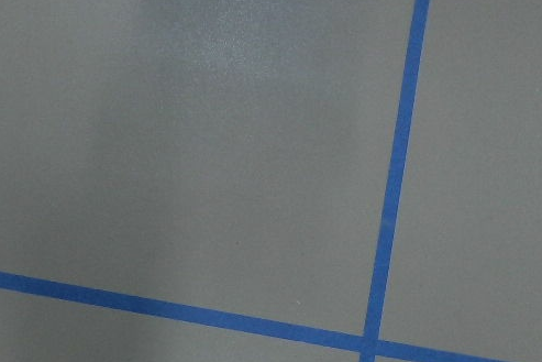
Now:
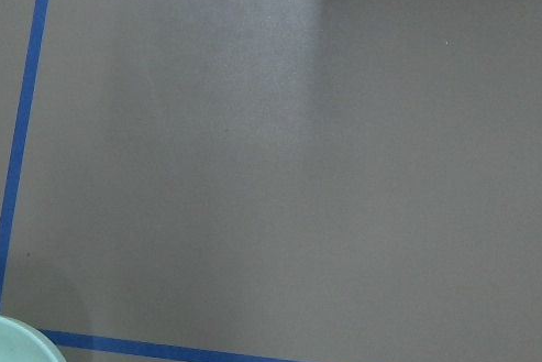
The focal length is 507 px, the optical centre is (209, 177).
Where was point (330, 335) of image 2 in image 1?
[133, 261]
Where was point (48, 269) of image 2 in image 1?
out of view
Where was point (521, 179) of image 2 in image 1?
[358, 107]
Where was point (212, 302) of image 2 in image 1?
[2, 215]
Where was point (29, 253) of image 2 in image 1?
out of view
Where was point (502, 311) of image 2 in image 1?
[325, 247]
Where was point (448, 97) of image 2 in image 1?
[289, 11]
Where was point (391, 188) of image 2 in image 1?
[218, 104]
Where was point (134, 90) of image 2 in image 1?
out of view
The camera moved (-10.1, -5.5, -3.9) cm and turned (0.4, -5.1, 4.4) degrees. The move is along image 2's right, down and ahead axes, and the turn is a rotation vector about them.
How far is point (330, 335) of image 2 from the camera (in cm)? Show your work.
Match in image 1: (133, 261)
Lens distortion: small
Corrected for the turn = (133, 261) rotated by (-0.4, 5.1, -4.4) degrees = (185, 268)
Disparity in x = 185 − 330 = -145 px
Pixels from centre = 185 − 209 = -24 px
Depth = (focal length × move right − pixels from centre × move ahead) / disparity = (507 × (-10.1) − (-24) × (-3.9)) / (-145) = (-5120.7 − 93.6) / (-145) = -5214.3 / (-145) = 36.0 cm
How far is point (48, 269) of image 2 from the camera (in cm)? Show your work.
Match in image 1: out of view, so can't triangulate
Depth by eye ≈ 37.3 cm
